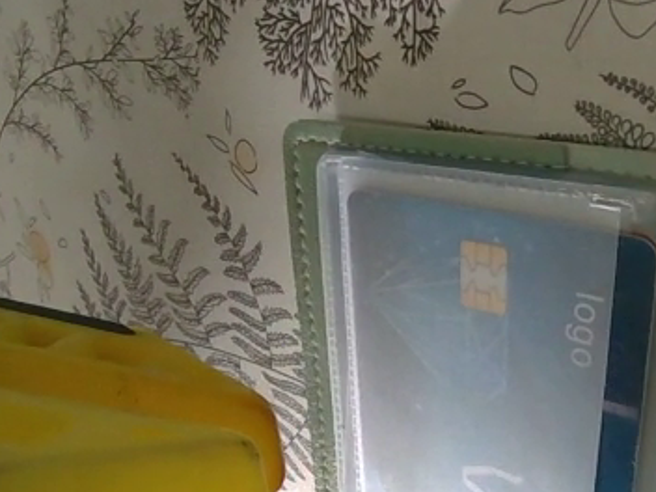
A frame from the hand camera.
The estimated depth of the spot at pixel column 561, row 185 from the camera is 0.098 m.
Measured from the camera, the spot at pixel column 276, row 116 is 0.153 m away.
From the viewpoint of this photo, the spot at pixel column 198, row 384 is 0.114 m away.
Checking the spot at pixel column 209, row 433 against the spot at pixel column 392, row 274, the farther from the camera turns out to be the spot at pixel column 392, row 274.
